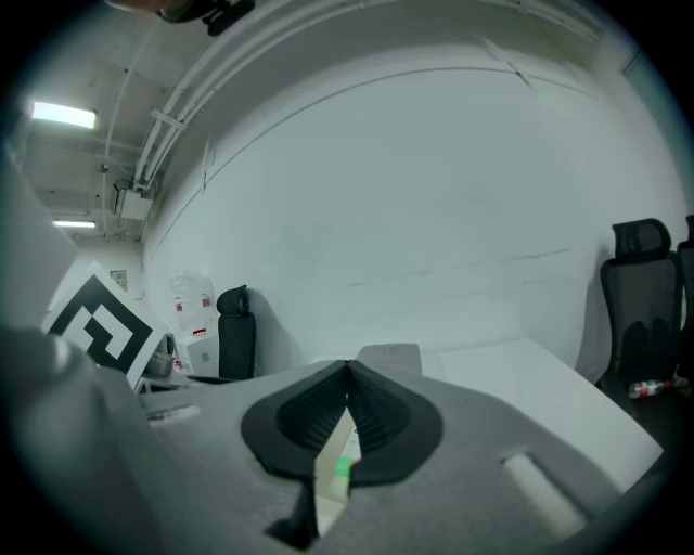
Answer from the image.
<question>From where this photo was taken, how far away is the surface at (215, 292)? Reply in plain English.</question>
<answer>Estimated at 102.4 cm.</answer>
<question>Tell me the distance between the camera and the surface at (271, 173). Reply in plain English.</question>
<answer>I'd estimate 79.3 cm.</answer>
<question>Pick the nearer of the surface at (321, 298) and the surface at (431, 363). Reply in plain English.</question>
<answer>The surface at (431, 363) is closer.</answer>
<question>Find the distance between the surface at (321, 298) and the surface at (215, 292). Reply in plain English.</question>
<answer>About 92.8 cm.</answer>
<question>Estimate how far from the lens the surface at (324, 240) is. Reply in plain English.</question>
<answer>I'd estimate 69.9 cm.</answer>
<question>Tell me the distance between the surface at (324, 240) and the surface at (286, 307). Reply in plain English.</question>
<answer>My estimate is 38.8 cm.</answer>
